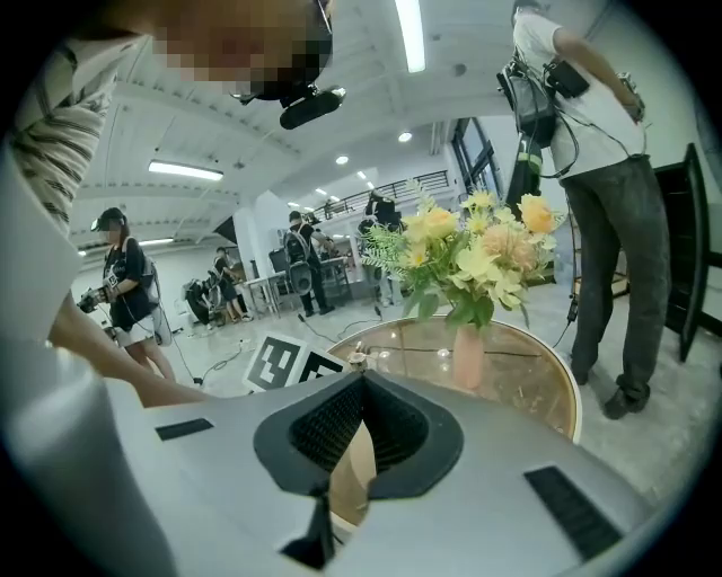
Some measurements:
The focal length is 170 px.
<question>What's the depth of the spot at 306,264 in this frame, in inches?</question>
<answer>90.1 inches.</answer>
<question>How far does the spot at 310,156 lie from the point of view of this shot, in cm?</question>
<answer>248.7 centimetres.</answer>
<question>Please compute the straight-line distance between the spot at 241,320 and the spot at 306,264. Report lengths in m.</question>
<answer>2.313 metres.</answer>
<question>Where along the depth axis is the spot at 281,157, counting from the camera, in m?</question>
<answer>2.318 metres.</answer>
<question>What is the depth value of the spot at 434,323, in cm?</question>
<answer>59.4 centimetres.</answer>
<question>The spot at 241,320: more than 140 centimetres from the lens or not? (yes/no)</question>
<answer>Yes.</answer>
